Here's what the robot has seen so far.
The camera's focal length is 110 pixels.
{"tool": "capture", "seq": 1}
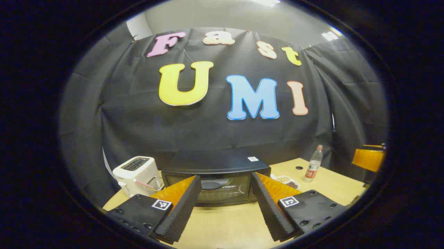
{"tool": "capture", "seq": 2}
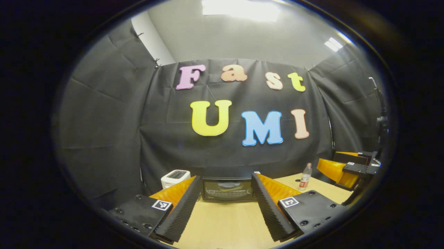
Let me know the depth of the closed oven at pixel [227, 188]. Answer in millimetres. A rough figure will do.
Close to 501 mm.
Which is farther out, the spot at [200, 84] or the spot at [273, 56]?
My answer is the spot at [273, 56].
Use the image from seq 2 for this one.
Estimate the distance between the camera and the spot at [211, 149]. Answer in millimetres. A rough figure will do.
Somewhere near 882 mm.
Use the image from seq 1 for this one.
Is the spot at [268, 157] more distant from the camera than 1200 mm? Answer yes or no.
no
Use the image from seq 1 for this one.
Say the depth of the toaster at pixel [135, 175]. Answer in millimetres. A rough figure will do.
Close to 265 mm.
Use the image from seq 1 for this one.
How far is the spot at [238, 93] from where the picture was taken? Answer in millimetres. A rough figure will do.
Roughly 660 mm.
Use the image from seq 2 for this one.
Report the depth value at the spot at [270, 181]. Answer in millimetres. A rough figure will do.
It's roughly 112 mm from the lens.
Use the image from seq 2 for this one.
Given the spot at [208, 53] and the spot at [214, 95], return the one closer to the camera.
That's the spot at [214, 95].
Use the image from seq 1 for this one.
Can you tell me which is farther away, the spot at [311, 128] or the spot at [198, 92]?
The spot at [311, 128] is farther.
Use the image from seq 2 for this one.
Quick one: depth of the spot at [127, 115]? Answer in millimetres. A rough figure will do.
670 mm or so.
